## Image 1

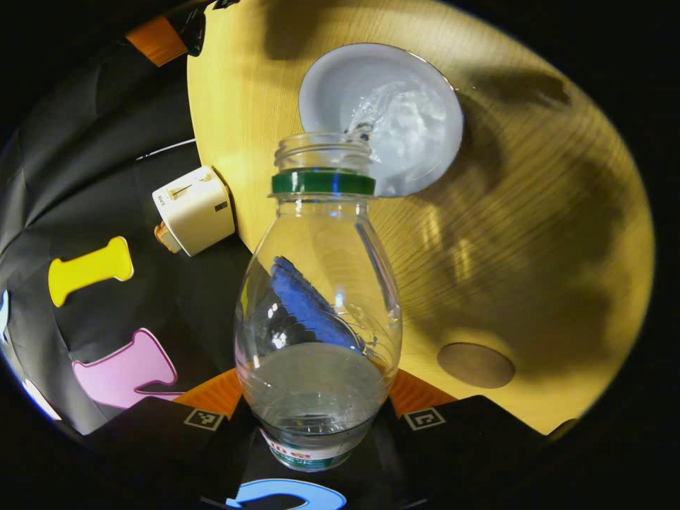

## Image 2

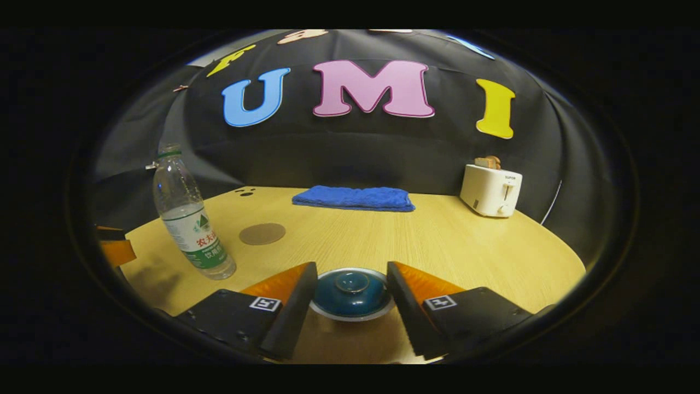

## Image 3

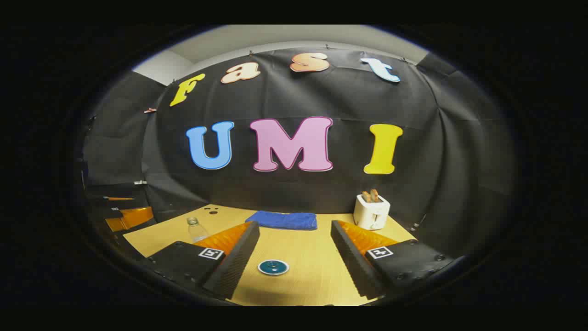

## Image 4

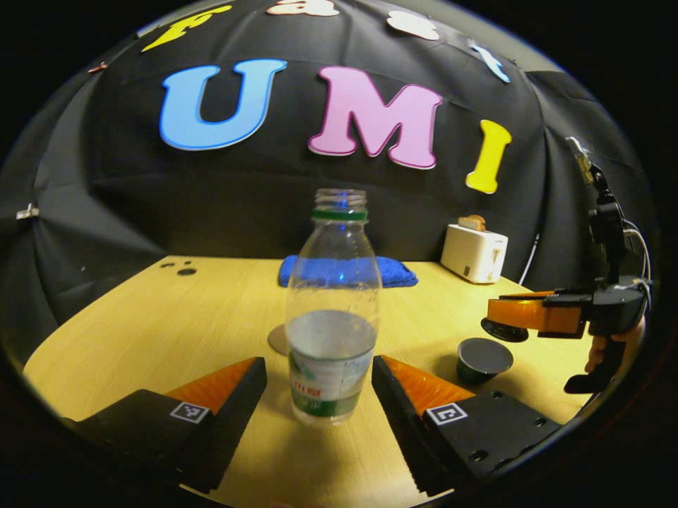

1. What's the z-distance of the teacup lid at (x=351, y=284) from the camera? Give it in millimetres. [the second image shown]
123 mm.
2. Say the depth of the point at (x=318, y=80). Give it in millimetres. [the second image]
437 mm.
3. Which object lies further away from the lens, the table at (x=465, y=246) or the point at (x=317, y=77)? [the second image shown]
The point at (x=317, y=77).
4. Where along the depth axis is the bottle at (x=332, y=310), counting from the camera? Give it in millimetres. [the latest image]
114 mm.
